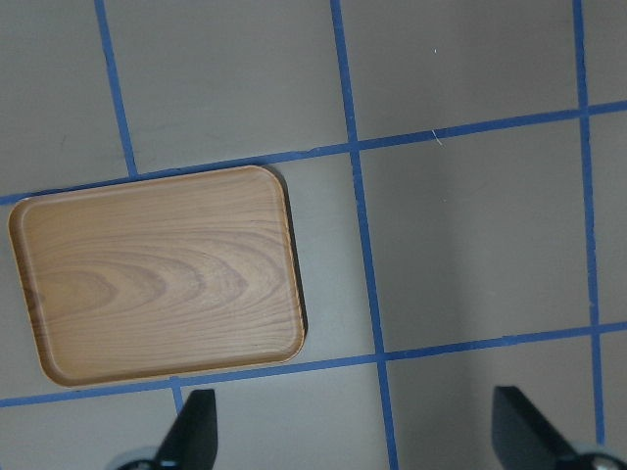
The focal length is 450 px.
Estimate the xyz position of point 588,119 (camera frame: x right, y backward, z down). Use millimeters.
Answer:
(286, -476, -123)

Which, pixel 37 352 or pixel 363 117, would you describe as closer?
pixel 363 117

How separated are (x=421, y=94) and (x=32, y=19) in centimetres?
41.8

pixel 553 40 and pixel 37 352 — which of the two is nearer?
pixel 553 40

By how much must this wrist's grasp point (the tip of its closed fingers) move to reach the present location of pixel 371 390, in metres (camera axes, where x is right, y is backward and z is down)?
(0.052, -0.369, 0.121)

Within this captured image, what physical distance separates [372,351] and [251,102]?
30.8cm

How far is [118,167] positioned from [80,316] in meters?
0.178

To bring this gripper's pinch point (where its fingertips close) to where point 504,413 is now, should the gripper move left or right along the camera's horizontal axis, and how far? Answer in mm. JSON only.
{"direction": "right", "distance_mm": 45}

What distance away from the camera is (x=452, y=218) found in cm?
49.6

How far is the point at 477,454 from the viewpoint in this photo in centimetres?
53.8

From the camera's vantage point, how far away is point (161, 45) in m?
0.478

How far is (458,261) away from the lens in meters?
0.503

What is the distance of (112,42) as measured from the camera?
0.479m

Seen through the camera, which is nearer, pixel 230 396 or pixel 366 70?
pixel 366 70

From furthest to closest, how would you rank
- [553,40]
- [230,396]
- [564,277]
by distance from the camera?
[230,396], [564,277], [553,40]

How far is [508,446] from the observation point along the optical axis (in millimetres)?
135

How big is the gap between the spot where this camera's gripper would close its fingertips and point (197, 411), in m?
0.055

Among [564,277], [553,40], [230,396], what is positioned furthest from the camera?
[230,396]

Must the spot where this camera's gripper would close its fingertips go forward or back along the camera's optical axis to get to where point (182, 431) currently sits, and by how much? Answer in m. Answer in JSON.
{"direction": "back", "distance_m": 0.040}

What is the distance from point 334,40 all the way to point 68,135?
1.001 ft

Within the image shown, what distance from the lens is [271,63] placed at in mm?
477

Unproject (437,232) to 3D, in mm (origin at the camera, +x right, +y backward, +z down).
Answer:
(133, -499, -5)

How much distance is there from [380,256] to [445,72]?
0.205m

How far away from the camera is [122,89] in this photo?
48.6 cm

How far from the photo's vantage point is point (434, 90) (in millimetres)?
476

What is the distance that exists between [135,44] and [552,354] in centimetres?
57.0

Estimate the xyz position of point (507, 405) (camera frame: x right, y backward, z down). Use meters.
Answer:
(0.058, -0.136, 0.051)
